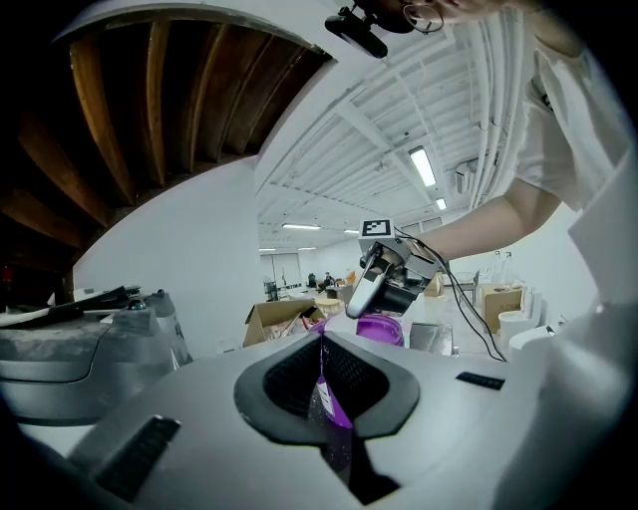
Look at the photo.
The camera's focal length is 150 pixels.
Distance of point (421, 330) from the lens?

462 millimeters

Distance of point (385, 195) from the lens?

3161 millimeters

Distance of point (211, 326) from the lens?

1079 millimeters

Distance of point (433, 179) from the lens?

1951 millimeters

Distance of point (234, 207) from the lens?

1363 millimeters

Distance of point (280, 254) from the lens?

4510 millimeters

